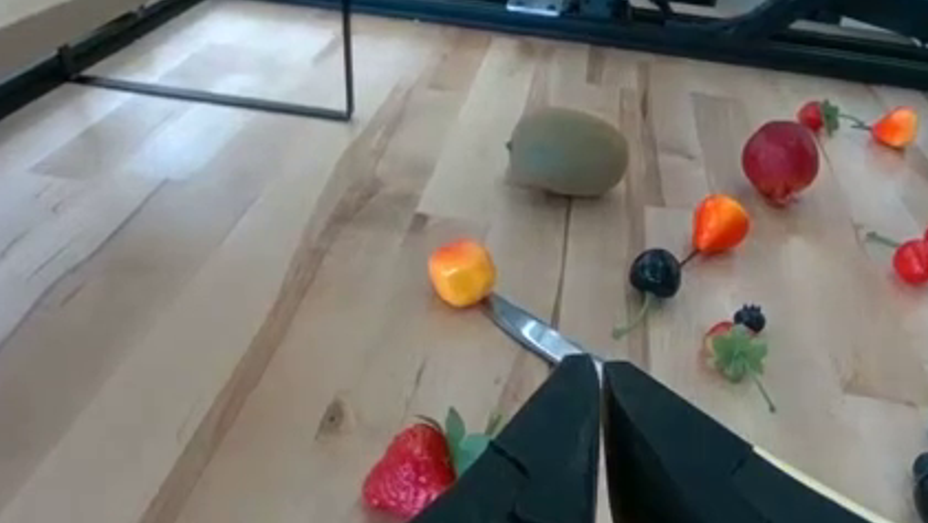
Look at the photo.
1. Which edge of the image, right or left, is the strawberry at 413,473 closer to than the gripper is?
Left
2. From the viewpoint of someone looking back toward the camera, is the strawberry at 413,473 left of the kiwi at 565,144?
No
